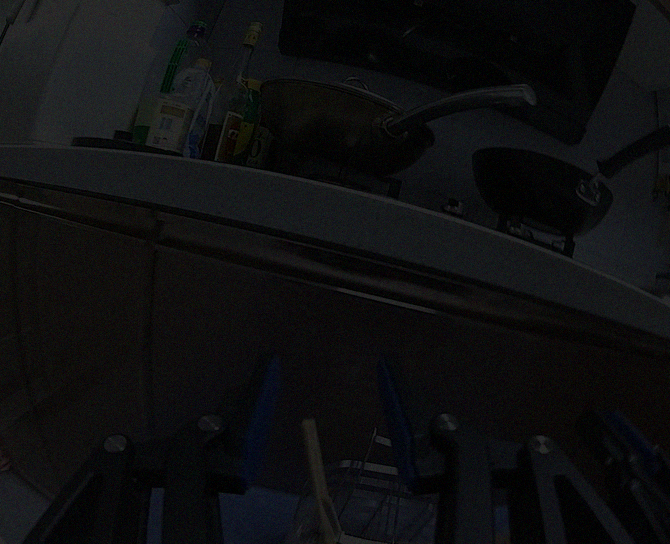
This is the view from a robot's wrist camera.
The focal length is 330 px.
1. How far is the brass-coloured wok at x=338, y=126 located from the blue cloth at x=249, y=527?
0.531 m
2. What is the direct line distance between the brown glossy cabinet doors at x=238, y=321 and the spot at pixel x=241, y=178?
0.122 m
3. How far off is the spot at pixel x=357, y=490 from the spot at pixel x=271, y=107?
0.525 m
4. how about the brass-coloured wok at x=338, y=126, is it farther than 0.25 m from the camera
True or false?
true
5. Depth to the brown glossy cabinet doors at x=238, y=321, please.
0.274 m
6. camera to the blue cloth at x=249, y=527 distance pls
0.252 m
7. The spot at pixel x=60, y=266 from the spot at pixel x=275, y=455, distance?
0.323 m
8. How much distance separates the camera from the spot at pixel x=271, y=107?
0.470 m
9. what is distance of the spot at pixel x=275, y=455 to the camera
0.305 m
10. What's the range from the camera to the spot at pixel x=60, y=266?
0.271 m
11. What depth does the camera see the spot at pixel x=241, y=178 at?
0.244 m
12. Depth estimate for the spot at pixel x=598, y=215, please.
0.436 m
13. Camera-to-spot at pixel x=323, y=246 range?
0.260 m
